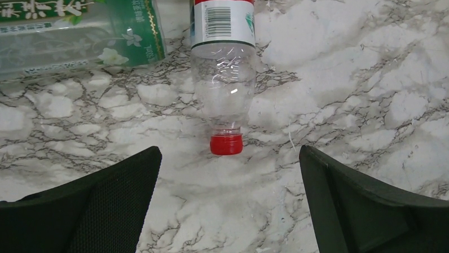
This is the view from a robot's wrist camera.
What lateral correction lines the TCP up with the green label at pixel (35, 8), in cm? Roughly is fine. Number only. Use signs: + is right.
-14
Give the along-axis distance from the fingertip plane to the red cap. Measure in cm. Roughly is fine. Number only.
5
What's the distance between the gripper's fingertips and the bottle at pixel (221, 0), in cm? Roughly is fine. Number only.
14
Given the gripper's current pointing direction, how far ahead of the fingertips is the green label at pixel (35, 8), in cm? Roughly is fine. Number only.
10
